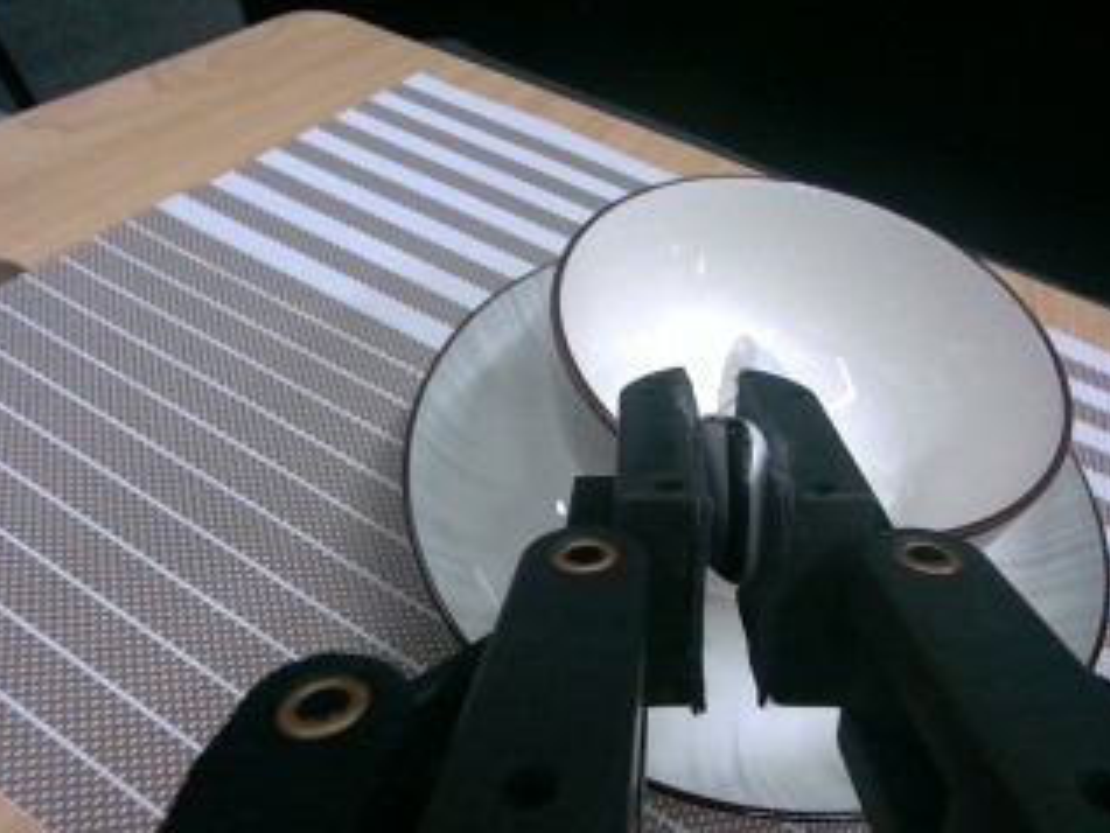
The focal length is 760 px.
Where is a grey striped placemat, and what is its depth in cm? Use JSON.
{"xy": [159, 400], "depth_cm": 22.1}
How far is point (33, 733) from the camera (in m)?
0.160
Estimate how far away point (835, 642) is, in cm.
8.1
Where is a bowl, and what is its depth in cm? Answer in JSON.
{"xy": [730, 274], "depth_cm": 20.5}
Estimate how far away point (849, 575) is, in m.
0.075
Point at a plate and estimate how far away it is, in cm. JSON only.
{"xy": [509, 435], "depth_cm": 20.7}
